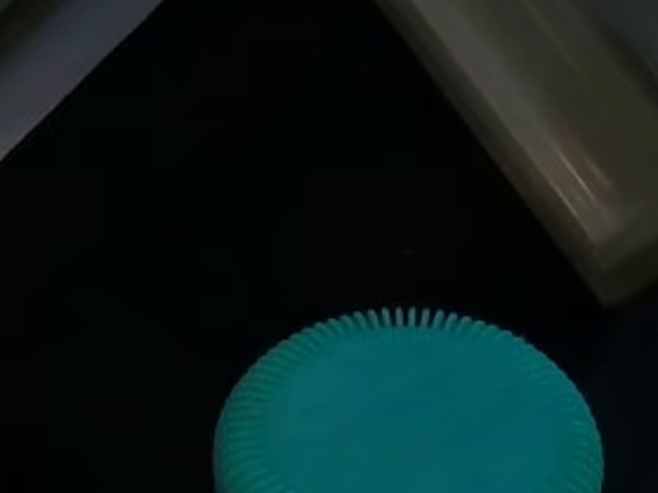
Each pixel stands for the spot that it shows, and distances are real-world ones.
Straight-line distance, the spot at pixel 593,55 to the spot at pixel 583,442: 58.8 centimetres.
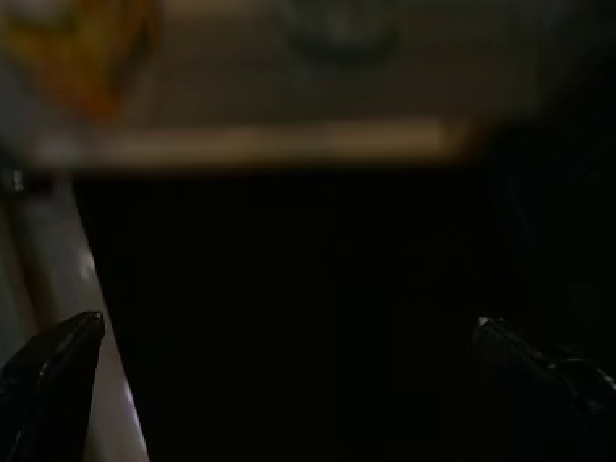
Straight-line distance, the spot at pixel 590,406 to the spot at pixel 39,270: 59.0 centimetres.
